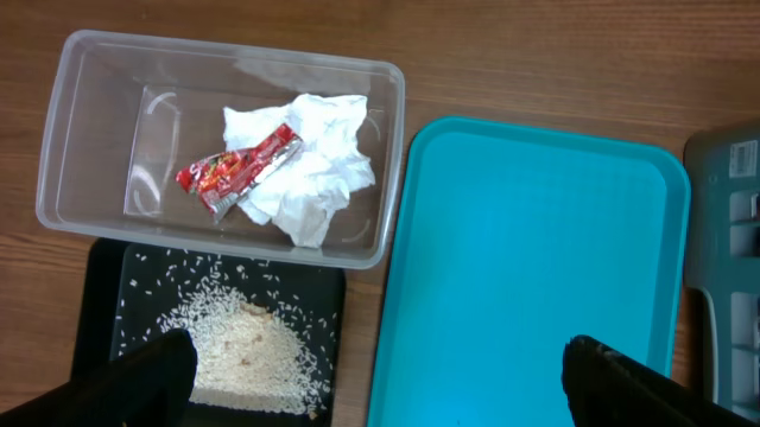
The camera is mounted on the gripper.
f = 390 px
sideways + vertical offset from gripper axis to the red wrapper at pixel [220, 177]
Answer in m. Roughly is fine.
0.17 left and 0.07 down
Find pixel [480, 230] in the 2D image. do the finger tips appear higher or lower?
Lower.
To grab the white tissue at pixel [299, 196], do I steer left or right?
left
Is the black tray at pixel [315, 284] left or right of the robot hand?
left
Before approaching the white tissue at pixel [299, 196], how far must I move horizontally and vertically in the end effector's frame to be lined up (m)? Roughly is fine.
0.09 left and 0.09 down
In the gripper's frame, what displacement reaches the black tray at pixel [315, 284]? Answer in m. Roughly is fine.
0.07 left, 0.18 down and 0.28 forward
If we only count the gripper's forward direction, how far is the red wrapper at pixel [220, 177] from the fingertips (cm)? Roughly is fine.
31
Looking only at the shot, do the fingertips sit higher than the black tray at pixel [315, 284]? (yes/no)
No.
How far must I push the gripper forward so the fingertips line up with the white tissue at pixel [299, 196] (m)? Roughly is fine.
0.31
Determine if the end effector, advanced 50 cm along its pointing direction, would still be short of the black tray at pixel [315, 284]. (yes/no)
No.
